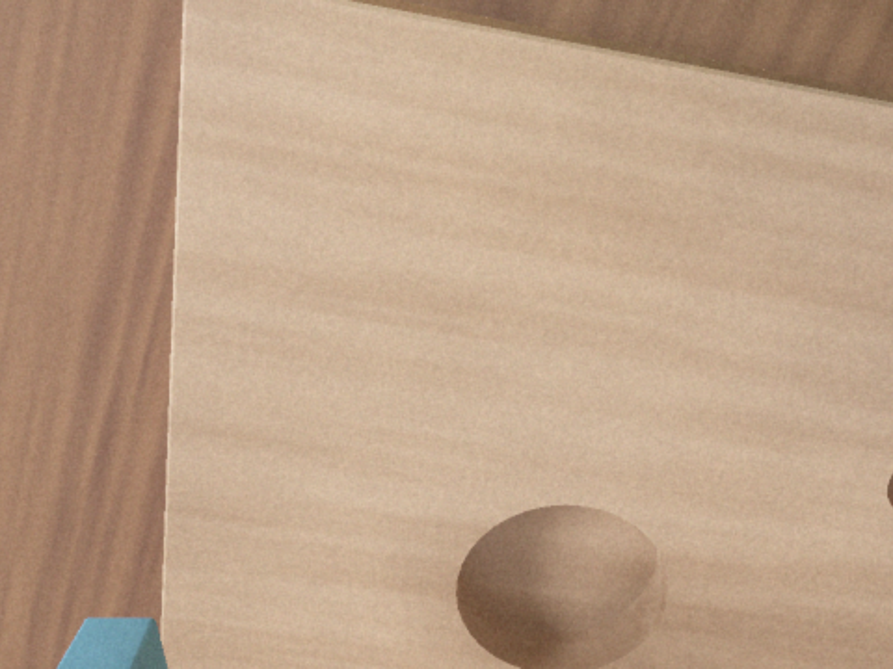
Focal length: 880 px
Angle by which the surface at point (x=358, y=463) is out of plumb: 90 deg
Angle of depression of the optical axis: 66 deg
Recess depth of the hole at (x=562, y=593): 0.008 m
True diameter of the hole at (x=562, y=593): 0.029 m
